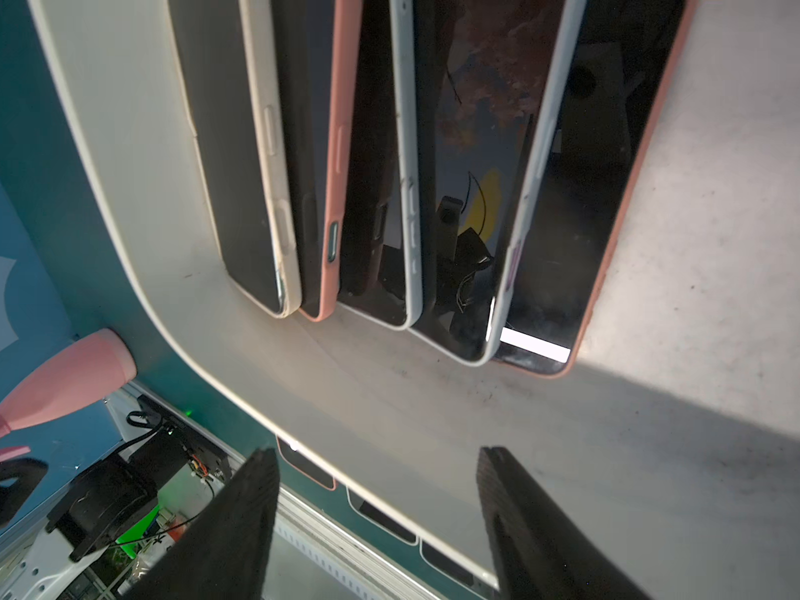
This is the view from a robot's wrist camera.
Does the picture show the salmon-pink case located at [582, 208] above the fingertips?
yes
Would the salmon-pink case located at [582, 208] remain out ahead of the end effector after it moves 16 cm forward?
no
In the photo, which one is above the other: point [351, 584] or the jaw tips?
the jaw tips
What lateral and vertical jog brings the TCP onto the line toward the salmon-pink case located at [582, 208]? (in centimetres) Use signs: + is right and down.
7.9, -5.5
